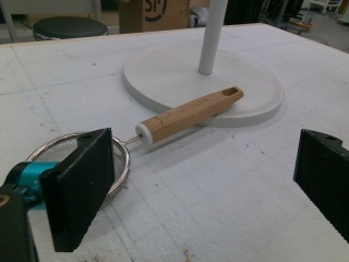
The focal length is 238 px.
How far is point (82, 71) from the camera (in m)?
0.30
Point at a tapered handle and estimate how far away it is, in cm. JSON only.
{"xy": [191, 111], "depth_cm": 20.9}
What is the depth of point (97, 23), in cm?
116.3
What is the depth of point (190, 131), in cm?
23.0
